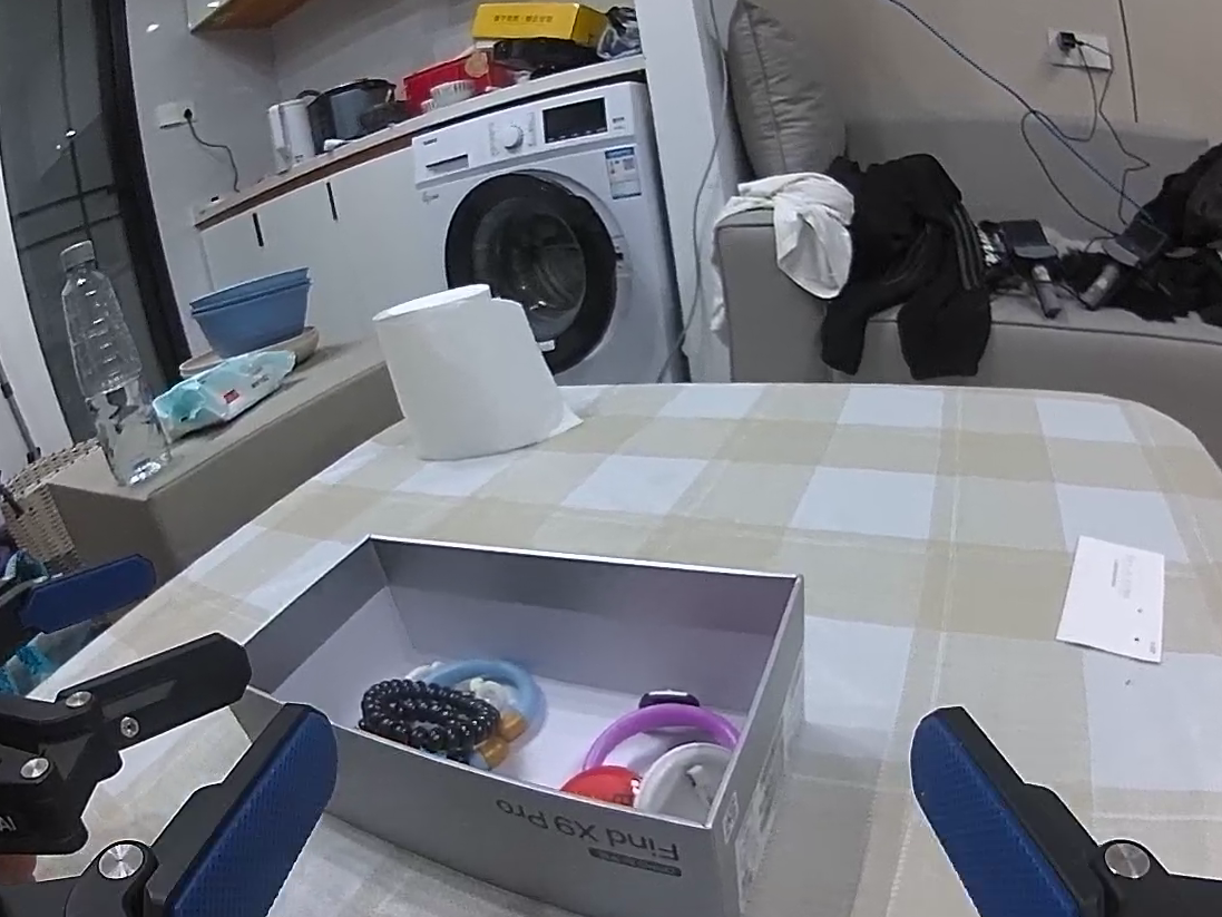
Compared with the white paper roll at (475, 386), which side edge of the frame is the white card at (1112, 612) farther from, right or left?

Left.

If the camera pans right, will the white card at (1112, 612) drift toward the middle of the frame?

Yes.

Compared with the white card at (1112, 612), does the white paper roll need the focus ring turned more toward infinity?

Yes.

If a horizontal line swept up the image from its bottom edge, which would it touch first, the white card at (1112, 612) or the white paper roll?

The white card.

